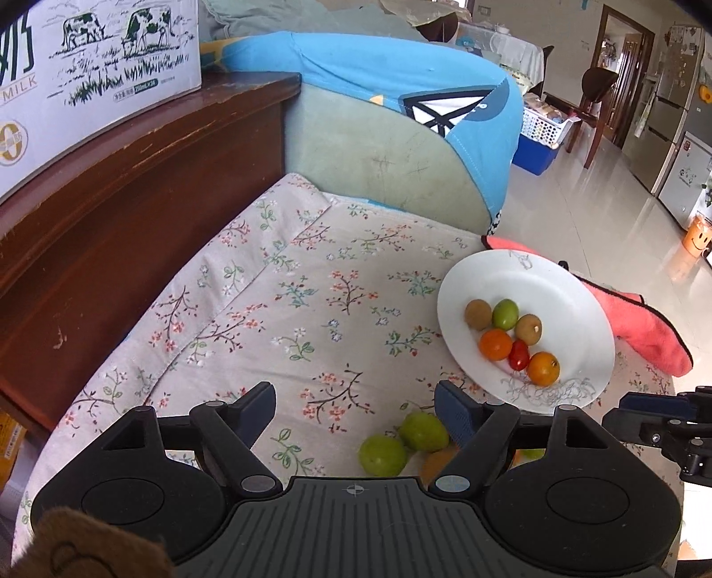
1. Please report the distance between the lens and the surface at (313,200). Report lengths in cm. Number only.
42.9
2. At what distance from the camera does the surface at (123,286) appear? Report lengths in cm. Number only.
22.8
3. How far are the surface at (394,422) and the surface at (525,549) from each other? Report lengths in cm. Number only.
21.3
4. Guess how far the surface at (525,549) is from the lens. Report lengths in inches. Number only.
1.5
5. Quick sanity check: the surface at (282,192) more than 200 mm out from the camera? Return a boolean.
True
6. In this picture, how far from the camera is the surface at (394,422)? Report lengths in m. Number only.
0.245
